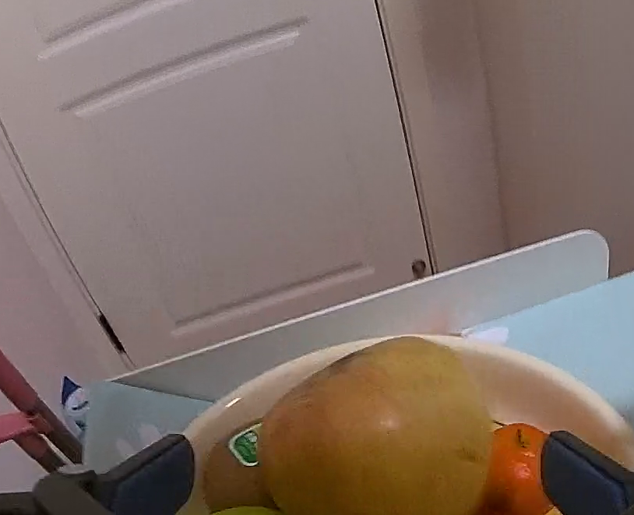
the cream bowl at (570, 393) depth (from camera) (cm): 20.1
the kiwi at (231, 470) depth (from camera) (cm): 20.4
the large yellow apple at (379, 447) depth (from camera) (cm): 13.7
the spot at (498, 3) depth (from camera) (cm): 93.5
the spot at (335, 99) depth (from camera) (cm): 110.9
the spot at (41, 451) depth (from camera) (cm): 41.8
